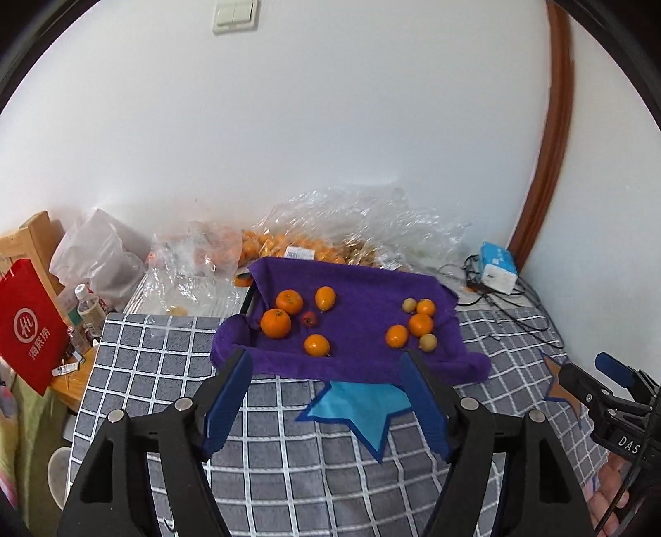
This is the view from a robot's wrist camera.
**Question:** Which sits closer to the camera, the small tan fruit at (428,342) or the purple towel, in this frame? Reply in plain English.
**Answer:** The small tan fruit sits closer.

**Question:** Ignore everything else; how wide is the orange at (276,323) in inches? Reply in plain English.
**Answer:** Roughly 1.7 inches.

**Question:** Distance, the small tan fruit at (428,342) to the purple towel at (370,295) in inches? Reply in plain English.
**Answer:** I get 5.5 inches.

**Question:** Is the orange at (276,323) nearer the camera than the blue star at (366,407), or is it the reverse? Reply in plain English.
**Answer:** It's the blue star.

